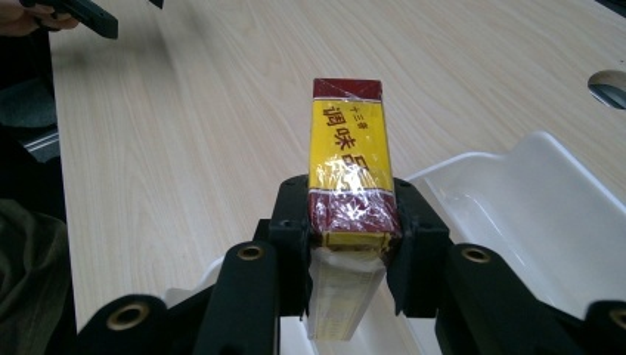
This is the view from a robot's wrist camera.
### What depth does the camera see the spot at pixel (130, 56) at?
Roughly 409 millimeters from the viewpoint.

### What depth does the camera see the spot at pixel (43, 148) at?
Roughly 1119 millimeters from the viewpoint.

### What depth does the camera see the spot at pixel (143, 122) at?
Roughly 351 millimeters from the viewpoint.

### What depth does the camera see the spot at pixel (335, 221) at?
Roughly 77 millimeters from the viewpoint.

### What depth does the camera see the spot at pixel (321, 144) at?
Roughly 89 millimeters from the viewpoint.

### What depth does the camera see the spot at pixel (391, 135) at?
Roughly 303 millimeters from the viewpoint.

